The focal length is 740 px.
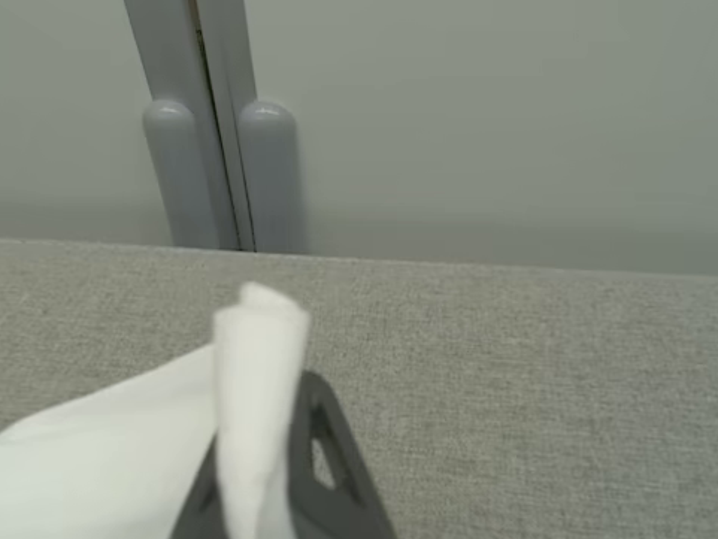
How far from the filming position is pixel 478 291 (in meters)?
0.245

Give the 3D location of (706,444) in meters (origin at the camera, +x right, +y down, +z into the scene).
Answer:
(0.099, 0.051, 0.222)

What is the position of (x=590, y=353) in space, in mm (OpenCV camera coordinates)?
(74, 27, 246)

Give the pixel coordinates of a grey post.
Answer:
[194, 148]

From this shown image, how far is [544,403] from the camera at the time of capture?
229 mm

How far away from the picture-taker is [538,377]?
23.7 centimetres

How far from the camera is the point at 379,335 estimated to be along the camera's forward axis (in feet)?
0.799

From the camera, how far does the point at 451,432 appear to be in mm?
220

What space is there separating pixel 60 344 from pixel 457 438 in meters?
0.128

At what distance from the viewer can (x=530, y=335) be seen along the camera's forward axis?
24.8 cm

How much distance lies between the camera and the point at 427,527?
195 mm

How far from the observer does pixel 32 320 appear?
22.8 cm
